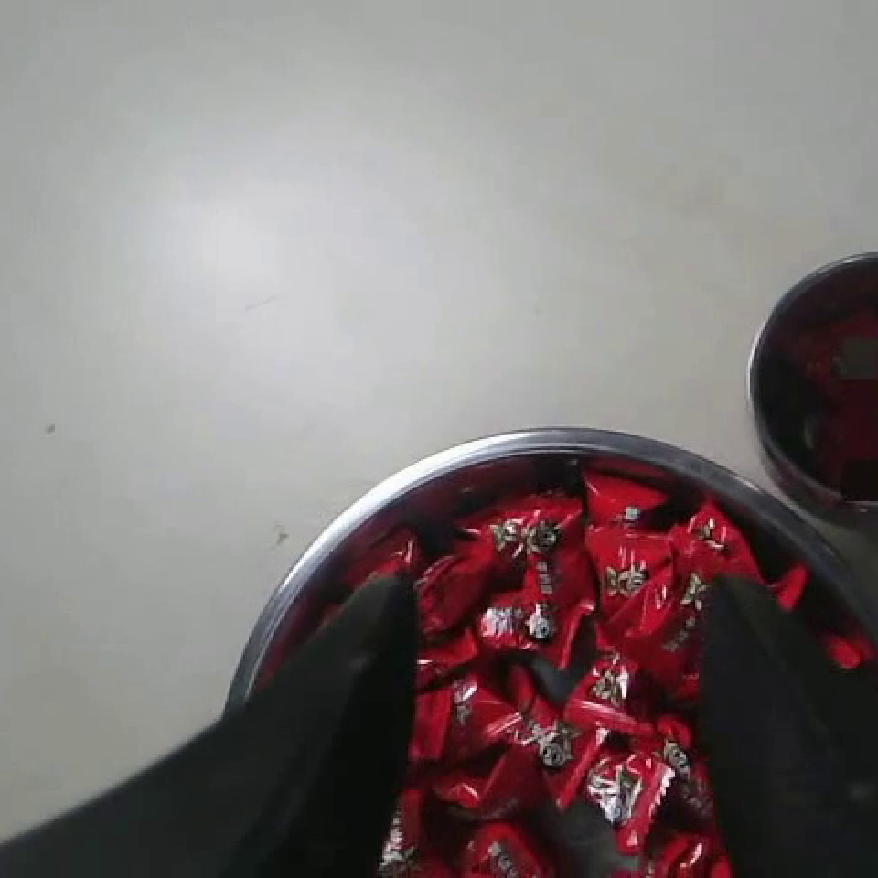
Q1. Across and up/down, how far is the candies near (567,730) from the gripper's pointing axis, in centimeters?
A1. 0.3 cm to the right, then 13.0 cm down

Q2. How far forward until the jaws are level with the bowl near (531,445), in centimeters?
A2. approx. 16.9 cm

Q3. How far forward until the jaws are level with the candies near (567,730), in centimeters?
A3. approx. 13.5 cm

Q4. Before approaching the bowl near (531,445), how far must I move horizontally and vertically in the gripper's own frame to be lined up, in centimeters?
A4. 0.8 cm to the left, then 4.5 cm down

